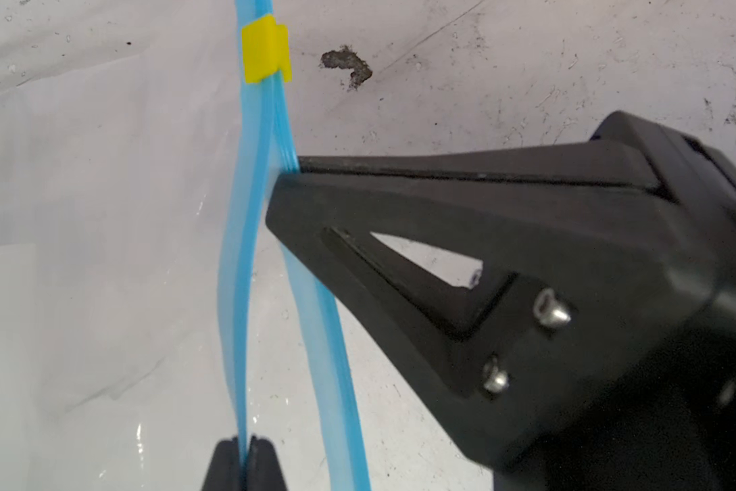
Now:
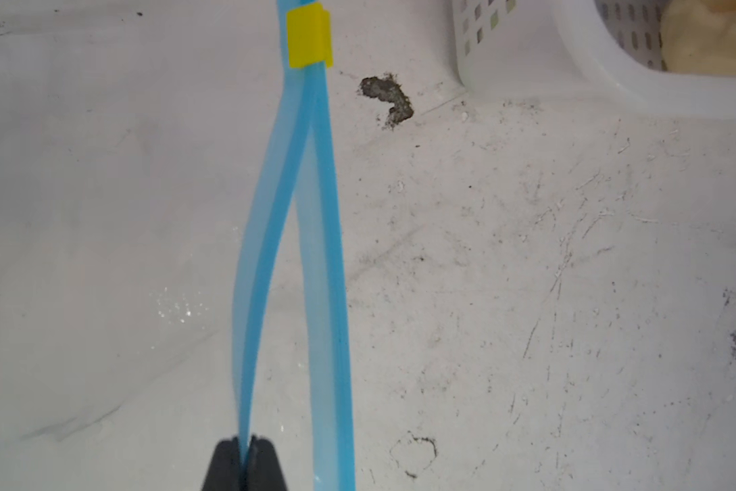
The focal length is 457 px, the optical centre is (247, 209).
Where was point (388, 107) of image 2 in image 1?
[349, 72]
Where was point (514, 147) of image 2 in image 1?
[470, 83]
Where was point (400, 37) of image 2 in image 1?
[348, 14]
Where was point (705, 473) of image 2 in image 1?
hidden
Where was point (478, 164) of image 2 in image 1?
[439, 103]
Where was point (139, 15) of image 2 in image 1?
[128, 44]
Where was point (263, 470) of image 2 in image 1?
on the gripper
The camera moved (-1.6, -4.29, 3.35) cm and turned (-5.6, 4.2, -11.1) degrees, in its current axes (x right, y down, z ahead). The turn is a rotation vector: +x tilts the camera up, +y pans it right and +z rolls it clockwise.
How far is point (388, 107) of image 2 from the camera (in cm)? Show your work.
Match in image 1: (349, 72)
Lens distortion: small, but non-square pixels can throw off triangulation
Depth ~ 24.0 cm
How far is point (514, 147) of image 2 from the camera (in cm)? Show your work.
Match in image 1: (470, 83)
Lens distortion: small, but non-square pixels can throw off triangulation
Depth ~ 25.1 cm
